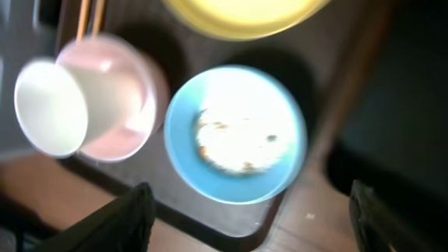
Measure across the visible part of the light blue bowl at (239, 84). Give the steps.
Real span ≈ 13.2 cm
Edges: (235, 65), (235, 204)
Span in the image = 204 - 65 = 139 px
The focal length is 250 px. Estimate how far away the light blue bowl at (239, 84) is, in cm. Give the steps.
Depth = focal length · real span / span in the image = 250 · 13.2 / 139 = 23.7 cm
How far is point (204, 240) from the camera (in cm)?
29.3
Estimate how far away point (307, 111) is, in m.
0.243
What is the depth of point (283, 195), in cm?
26.4
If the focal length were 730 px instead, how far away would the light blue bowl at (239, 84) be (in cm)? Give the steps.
Depth = focal length · real span / span in the image = 730 · 13.2 / 139 = 69.3 cm
